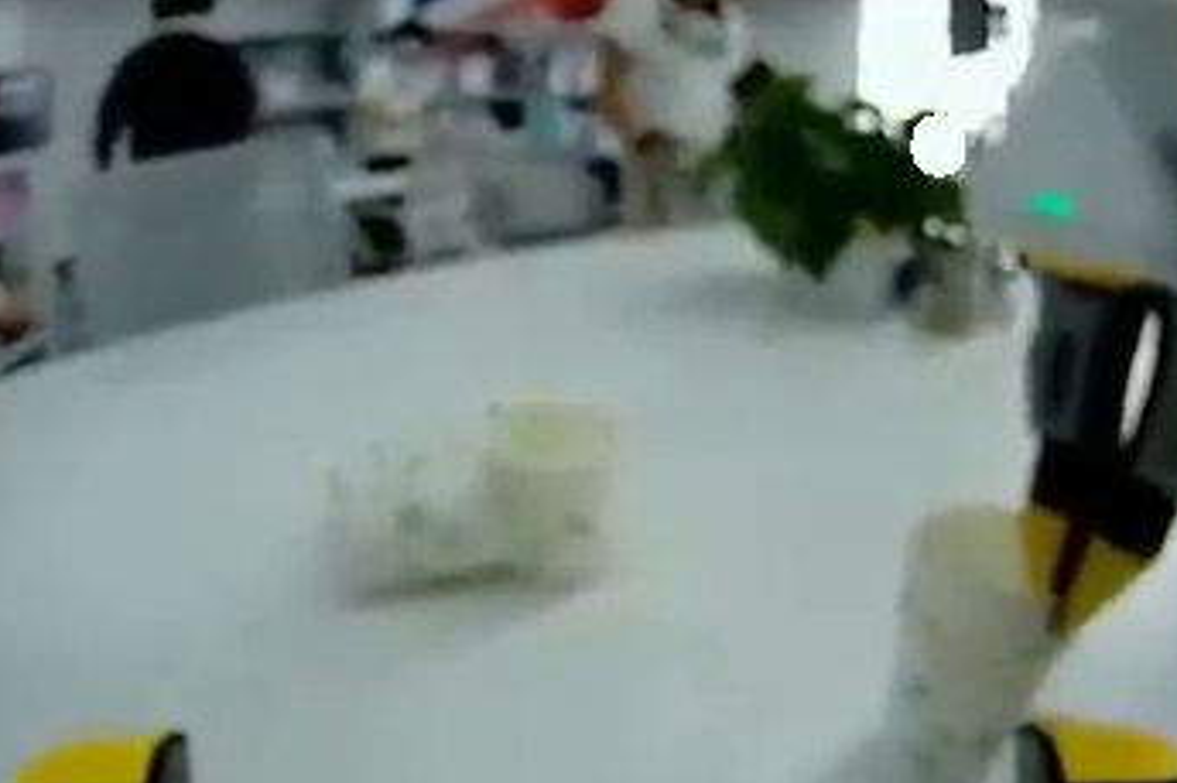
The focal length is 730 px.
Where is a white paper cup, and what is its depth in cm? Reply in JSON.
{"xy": [535, 490], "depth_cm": 36.3}
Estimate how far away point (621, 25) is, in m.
1.57
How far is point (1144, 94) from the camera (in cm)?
10.9
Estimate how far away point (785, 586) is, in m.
0.39
